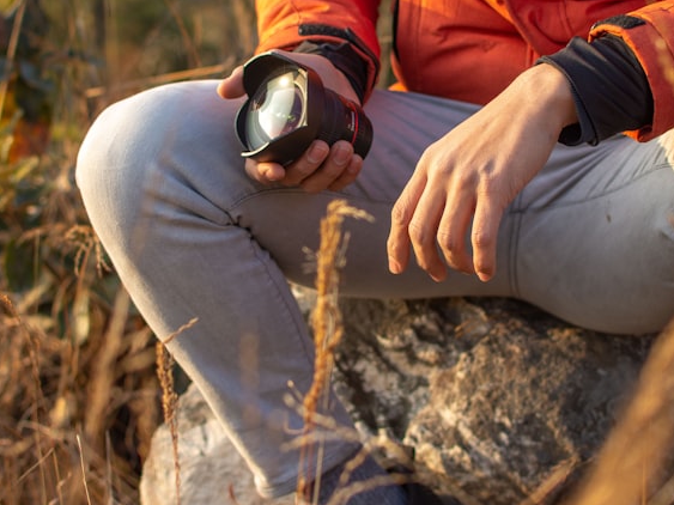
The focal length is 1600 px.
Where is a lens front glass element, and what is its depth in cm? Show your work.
Pixel: (275, 109)
Opposite edges: (249, 147), (299, 75)
Span in pixels = sqrt((299 - 249)**2 + (147 - 75)**2) = 88 px
Physical span ~ 11.2 cm
Distance = focal length * physical span / span in pixels = 1600 * 11.2 / 88 = 203.6 cm
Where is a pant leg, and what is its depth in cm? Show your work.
Pixel: (246, 250)
Opposite edges: (163, 89), (346, 455)
Span in pixels = sqrt((346 - 163)**2 + (455 - 89)**2) = 409 px
Physical span ~ 53.3 cm
Distance = focal length * physical span / span in pixels = 1600 * 53.3 / 409 = 208.5 cm
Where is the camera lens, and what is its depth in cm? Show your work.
Pixel: (293, 113)
Opposite edges: (248, 98), (371, 137)
Span in pixels = sqrt((371 - 248)**2 + (137 - 98)**2) = 129 px
Physical span ~ 16.4 cm
Distance = focal length * physical span / span in pixels = 1600 * 16.4 / 129 = 203.4 cm
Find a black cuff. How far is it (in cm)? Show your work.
Pixel: (603, 89)
Opposite edges: (589, 42), (617, 133)
Span in pixels = sqrt((617 - 589)**2 + (133 - 42)**2) = 95 px
Physical span ~ 11.3 cm
Distance = focal length * physical span / span in pixels = 1600 * 11.3 / 95 = 190.3 cm
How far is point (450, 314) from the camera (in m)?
2.41
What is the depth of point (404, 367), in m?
2.43
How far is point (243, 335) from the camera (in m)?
2.07
